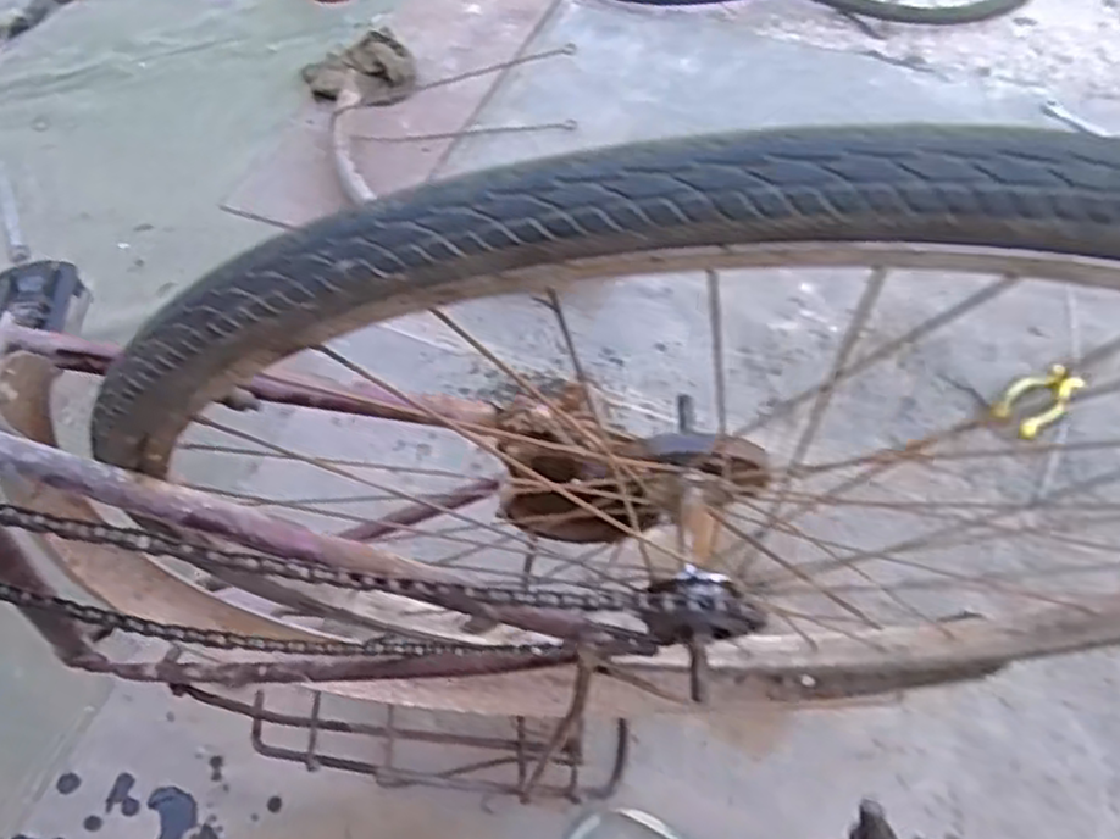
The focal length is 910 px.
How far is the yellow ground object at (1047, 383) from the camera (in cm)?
102.5
